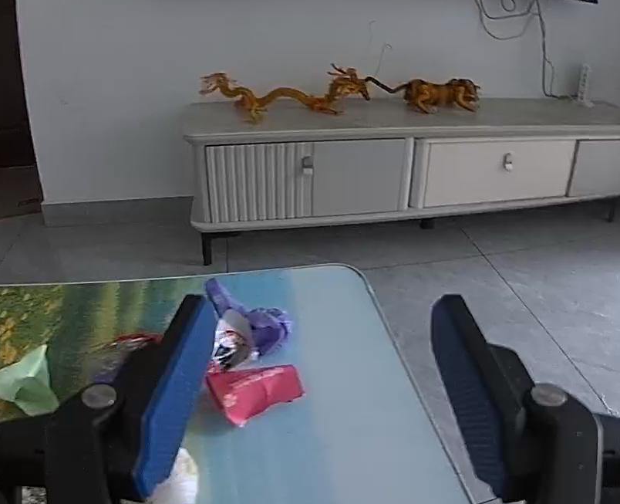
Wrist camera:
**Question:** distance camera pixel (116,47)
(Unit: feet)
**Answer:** 4.2

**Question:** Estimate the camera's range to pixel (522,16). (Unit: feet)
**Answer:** 4.6

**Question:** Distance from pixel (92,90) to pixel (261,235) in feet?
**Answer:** 2.4

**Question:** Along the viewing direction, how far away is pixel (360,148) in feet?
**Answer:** 4.1

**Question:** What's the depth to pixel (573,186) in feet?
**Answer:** 4.8

